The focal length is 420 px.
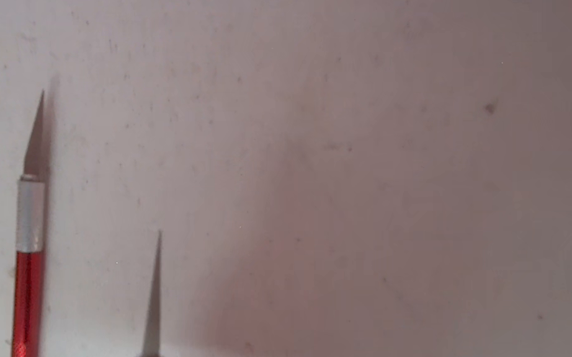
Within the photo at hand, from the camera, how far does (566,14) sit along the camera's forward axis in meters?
0.12

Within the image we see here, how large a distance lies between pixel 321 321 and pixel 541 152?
60mm

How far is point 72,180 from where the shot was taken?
0.11 meters

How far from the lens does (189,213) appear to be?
4.46 inches

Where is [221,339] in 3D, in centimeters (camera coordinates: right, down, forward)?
(-1.8, 4.2, 11.5)

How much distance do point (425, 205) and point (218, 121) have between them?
0.05m

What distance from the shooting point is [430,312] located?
11.6 centimetres

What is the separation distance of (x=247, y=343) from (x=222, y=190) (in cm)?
4.1

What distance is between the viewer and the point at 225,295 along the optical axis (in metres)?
0.12

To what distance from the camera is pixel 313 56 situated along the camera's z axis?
0.372 ft

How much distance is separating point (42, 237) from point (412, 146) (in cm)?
10.3

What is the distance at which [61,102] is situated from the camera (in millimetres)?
111

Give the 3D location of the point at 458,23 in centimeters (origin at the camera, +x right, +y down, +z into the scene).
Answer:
(3.6, -3.2, 11.4)

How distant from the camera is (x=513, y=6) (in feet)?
0.38

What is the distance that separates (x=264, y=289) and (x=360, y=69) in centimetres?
5.7

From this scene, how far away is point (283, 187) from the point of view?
0.374 ft

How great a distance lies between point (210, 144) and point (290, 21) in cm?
3.4

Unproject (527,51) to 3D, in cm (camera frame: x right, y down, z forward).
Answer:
(4.9, -2.5, 11.5)
